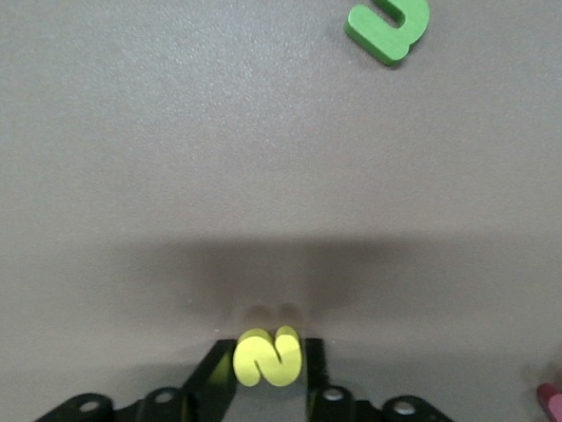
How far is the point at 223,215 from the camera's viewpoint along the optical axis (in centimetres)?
14.9

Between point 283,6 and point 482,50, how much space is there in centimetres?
7.3

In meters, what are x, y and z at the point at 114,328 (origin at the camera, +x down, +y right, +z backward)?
(0.044, -0.062, -0.153)

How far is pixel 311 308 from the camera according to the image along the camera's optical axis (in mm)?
154

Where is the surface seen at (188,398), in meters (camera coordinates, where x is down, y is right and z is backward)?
(0.054, -0.027, -0.118)

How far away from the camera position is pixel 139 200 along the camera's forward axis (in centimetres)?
14.8

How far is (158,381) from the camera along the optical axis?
0.512ft

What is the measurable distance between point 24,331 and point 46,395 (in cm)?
2.6

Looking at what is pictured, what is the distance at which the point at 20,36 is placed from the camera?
141 millimetres

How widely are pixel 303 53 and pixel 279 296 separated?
8.9 cm

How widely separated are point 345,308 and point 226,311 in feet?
0.147

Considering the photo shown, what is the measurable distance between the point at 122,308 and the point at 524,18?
18.1 centimetres

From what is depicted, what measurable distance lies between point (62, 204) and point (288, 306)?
9.0 cm

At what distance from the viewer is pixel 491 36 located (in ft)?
0.474

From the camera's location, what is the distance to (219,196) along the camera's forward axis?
14.9 cm

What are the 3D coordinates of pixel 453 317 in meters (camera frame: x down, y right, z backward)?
(0.041, 0.067, -0.156)

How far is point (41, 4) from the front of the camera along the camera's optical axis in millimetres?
140

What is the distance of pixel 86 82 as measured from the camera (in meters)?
0.143
